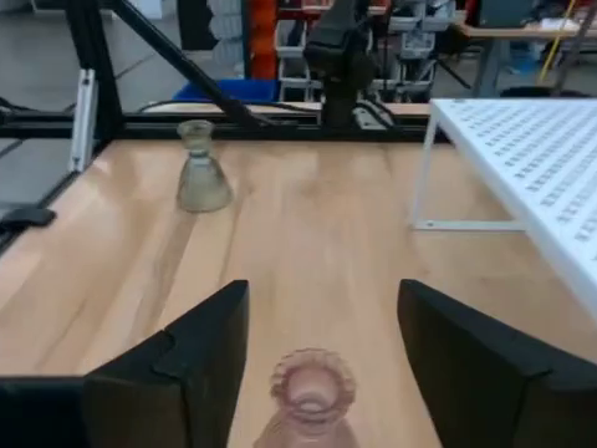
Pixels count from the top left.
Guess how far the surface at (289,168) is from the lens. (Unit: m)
0.554
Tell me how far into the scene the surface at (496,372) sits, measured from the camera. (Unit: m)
0.066
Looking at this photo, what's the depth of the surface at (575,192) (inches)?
9.2
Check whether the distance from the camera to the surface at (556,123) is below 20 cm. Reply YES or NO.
NO
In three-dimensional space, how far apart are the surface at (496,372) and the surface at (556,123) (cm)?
32.8
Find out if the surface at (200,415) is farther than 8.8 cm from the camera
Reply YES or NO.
NO
